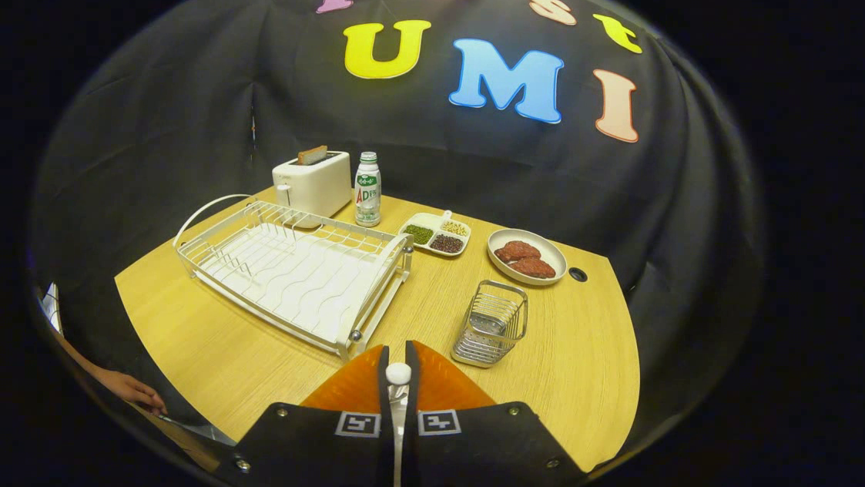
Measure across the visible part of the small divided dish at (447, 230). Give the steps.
Real span ≈ 15.9 cm
Opposite edges: (406, 221), (468, 239)
Apparent span = √((468 − 406)² + (239 − 221)²) = 65 px
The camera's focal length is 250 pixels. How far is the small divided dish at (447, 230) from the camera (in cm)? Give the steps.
Depth = focal length × real span / apparent span = 250 × 15.9 / 65 = 61.2 cm
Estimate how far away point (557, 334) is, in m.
0.345
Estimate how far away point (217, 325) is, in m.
0.313
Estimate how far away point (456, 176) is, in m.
0.755
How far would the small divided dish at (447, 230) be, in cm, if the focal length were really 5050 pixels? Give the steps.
Depth = focal length × real span / apparent span = 5050 × 15.9 / 65 = 1235.3 cm
